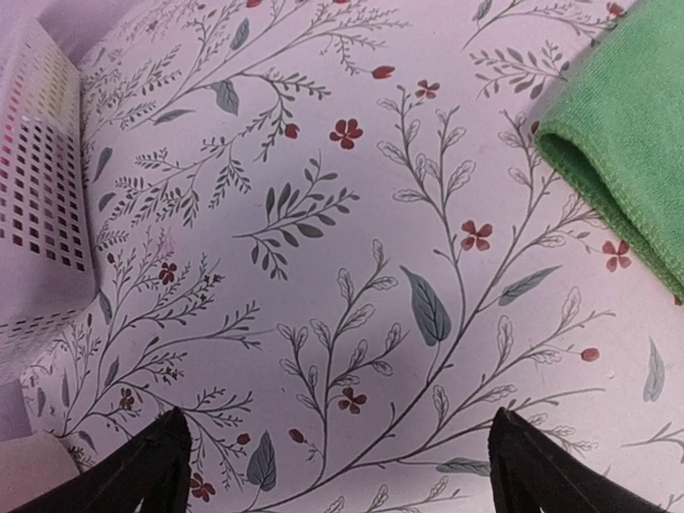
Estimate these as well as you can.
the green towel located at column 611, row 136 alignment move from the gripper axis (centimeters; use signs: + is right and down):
10.9, -8.0
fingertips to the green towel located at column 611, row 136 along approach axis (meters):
0.060
